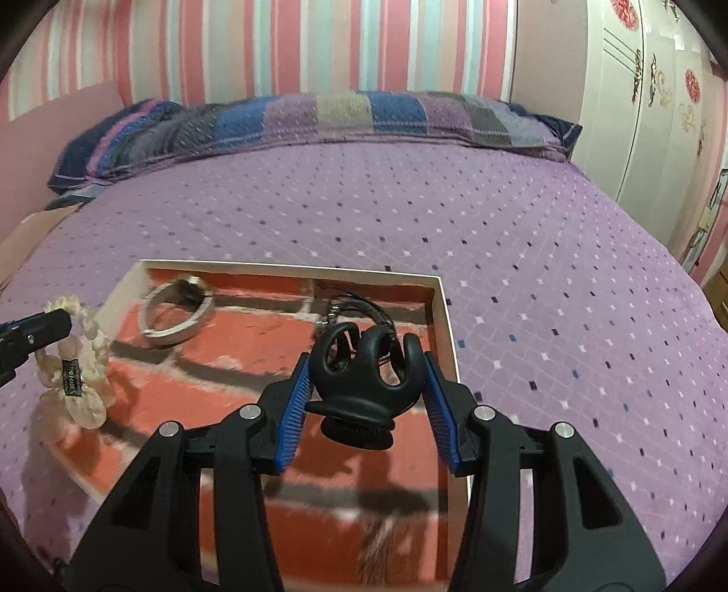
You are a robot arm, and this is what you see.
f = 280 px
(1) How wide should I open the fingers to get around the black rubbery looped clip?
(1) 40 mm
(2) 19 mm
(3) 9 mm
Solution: (1) 40 mm
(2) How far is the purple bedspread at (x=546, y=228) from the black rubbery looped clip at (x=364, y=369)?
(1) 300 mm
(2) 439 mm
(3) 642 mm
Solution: (2) 439 mm
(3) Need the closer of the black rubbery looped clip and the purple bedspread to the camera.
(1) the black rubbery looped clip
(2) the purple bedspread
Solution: (1) the black rubbery looped clip
